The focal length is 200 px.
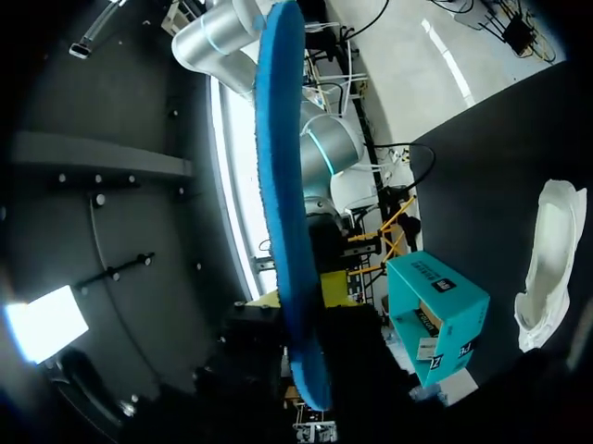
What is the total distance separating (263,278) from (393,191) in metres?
2.70

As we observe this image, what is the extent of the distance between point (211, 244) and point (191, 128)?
83.80 inches

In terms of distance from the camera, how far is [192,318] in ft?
7.91

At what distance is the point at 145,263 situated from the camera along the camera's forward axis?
1.69 m

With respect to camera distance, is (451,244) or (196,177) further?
(196,177)

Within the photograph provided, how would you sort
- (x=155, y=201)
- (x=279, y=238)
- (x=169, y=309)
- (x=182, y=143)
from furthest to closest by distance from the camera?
1. (x=182, y=143)
2. (x=155, y=201)
3. (x=169, y=309)
4. (x=279, y=238)

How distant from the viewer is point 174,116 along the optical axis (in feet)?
8.86

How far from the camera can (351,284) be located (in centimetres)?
289.4

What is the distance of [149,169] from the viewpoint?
6.136 ft

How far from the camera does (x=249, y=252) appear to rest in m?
3.40

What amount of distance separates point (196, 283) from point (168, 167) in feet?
6.24

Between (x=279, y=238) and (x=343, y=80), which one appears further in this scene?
(x=343, y=80)

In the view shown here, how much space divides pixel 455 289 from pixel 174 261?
10.251 ft

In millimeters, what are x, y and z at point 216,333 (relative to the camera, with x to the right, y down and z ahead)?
(-1508, 2069, 2805)

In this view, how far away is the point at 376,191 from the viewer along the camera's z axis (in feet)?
10.11

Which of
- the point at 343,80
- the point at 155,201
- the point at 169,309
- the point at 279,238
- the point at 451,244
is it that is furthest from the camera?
the point at 343,80

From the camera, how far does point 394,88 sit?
1662mm

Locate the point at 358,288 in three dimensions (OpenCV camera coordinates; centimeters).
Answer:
(92.2, 113.3, 291.0)

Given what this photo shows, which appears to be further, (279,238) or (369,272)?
(369,272)

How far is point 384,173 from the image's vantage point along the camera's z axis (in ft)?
9.25

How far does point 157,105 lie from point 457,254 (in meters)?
3.91

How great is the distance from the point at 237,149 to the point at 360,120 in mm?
2177

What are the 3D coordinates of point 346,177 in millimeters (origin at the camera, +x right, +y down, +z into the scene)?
(733, -660, 3062)
